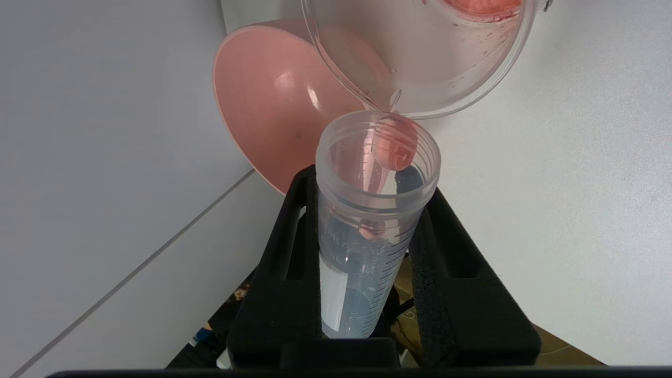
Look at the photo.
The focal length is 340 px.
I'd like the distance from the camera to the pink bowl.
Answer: 28.3 centimeters
